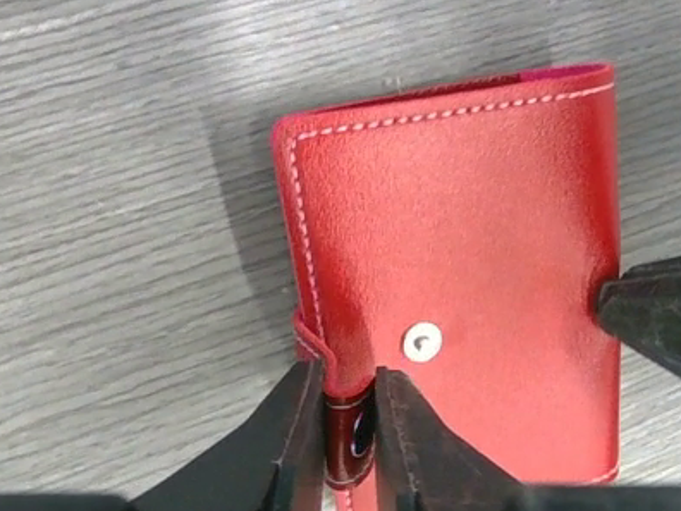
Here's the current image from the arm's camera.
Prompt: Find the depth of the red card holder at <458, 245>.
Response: About 16 cm.

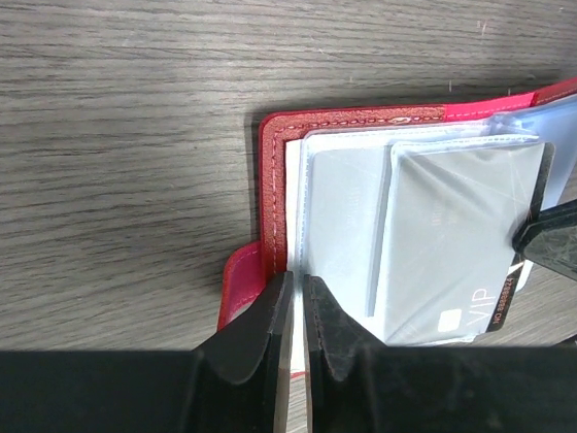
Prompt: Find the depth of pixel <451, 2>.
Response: About 15 cm.

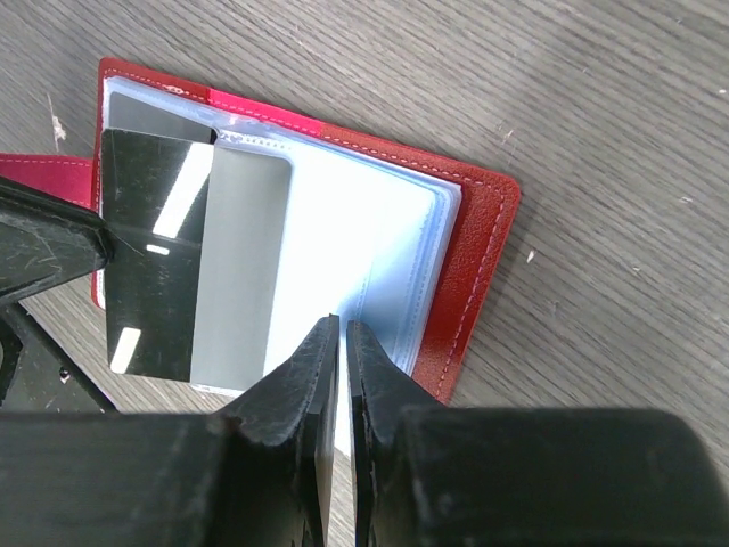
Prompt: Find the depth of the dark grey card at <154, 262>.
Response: About 15 cm.

